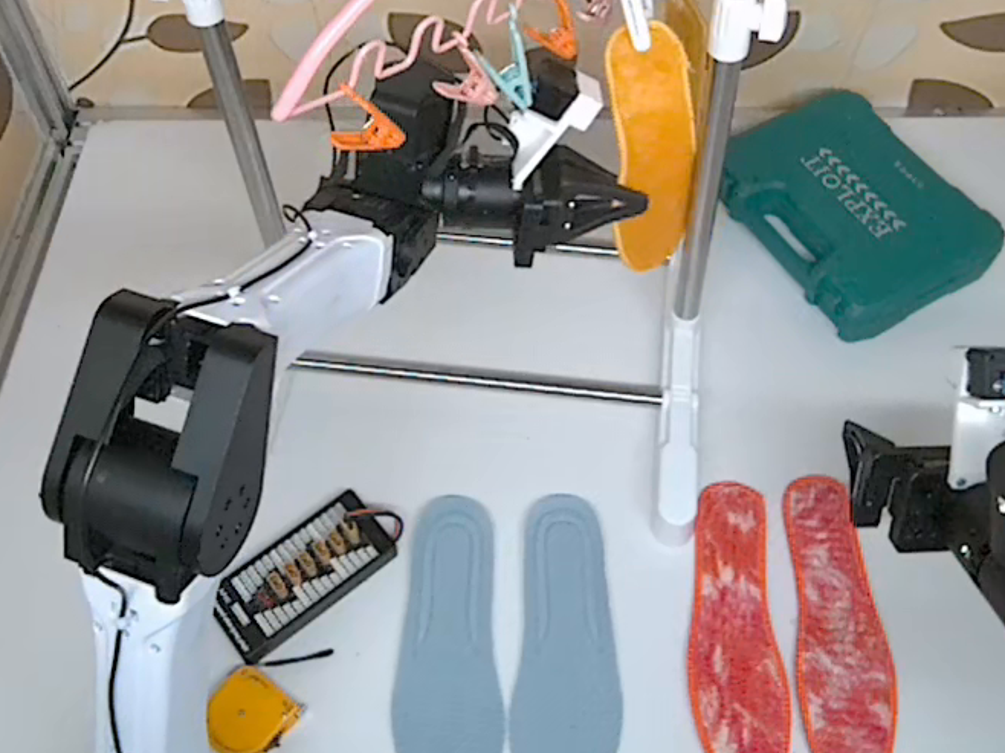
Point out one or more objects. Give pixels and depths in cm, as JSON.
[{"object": "green plastic tool case", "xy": [833, 188], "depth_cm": 109.9}]
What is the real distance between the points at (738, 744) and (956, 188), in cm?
57.4
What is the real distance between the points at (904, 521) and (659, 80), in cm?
34.2
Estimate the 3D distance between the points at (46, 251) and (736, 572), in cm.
73.5
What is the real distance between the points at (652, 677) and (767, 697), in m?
0.086
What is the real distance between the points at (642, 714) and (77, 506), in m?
0.475
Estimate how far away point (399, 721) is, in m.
0.834
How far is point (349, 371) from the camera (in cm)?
98.8
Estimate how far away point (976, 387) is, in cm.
71.2
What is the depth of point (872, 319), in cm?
101.8
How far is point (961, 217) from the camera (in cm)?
108.6
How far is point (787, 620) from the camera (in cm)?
88.2
